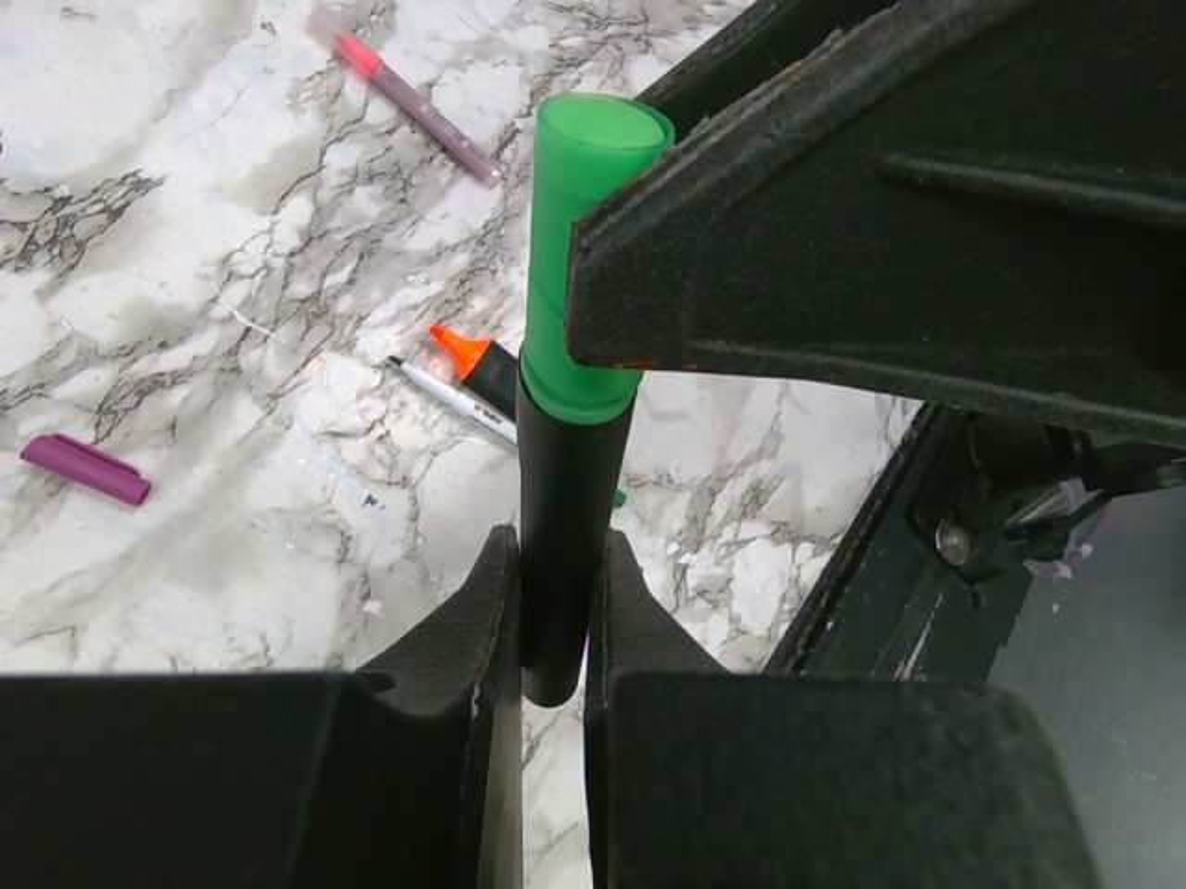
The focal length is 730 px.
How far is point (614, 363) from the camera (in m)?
0.083
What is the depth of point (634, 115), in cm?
8.1
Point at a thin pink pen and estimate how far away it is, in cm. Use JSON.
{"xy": [364, 60], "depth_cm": 36.9}
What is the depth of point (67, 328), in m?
0.288
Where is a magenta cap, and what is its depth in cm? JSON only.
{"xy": [84, 463], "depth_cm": 27.1}
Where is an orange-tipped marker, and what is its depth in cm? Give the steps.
Location: (488, 369)
Opposite edges: (464, 384), (496, 341)
Apparent size = √((496 − 464)² + (384 − 341)²) = 54 px
True size ≈ 2.6 cm
Distance from the camera = focal length × true size ÷ apparent size = 730 × 2.6 ÷ 54 = 35.1 cm
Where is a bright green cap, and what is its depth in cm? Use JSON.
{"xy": [595, 139], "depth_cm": 7.7}
